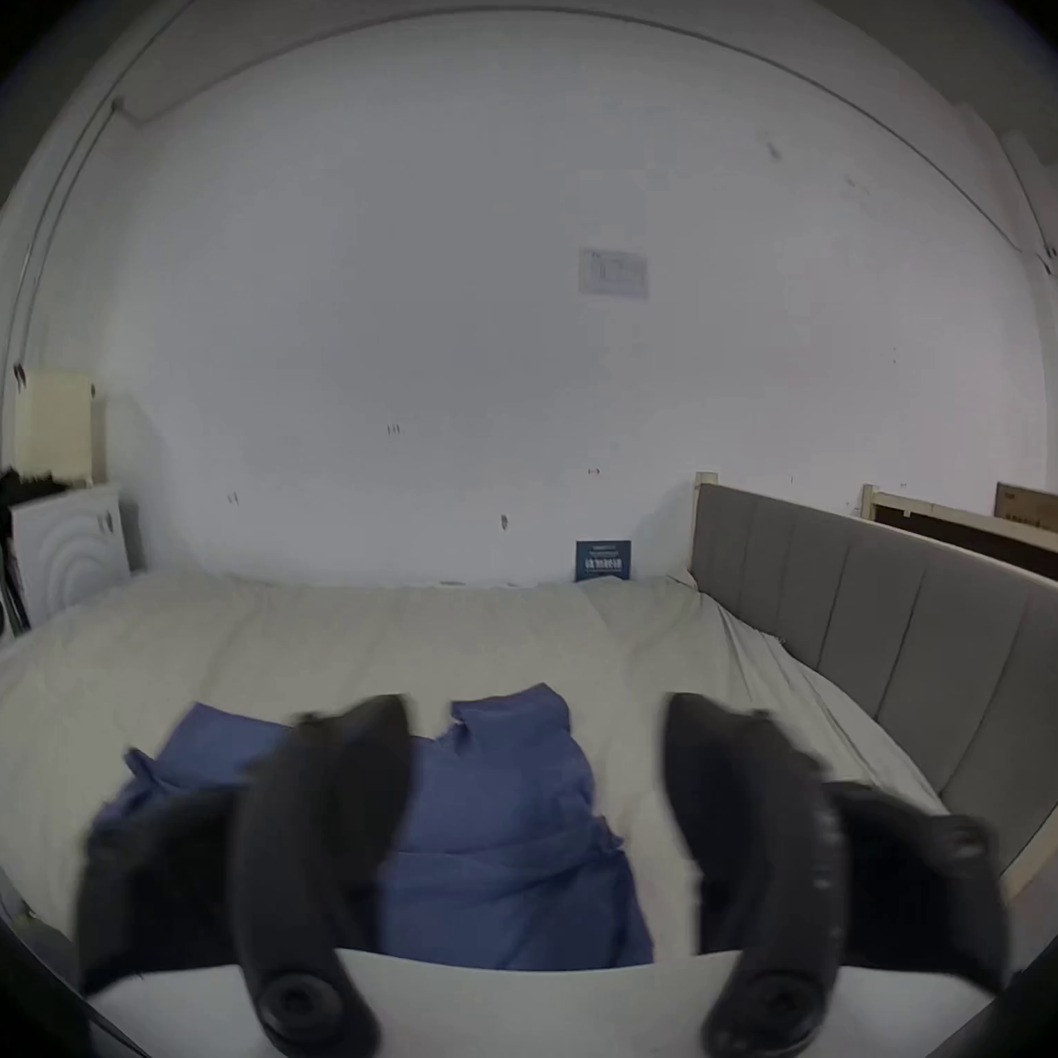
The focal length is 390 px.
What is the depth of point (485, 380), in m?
1.096
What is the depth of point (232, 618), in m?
0.759
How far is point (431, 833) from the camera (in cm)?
33.0
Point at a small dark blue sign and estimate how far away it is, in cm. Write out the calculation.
Position in the image: (610, 556)
Edge pixels: (576, 561), (630, 559)
Size in the image = sqrt((630 - 576)^2 + (561 - 559)^2) = 54 px
True size: about 17.4 cm
Depth = focal length * true size / size in the image = 390 * 17.4 / 54 = 125.7 cm
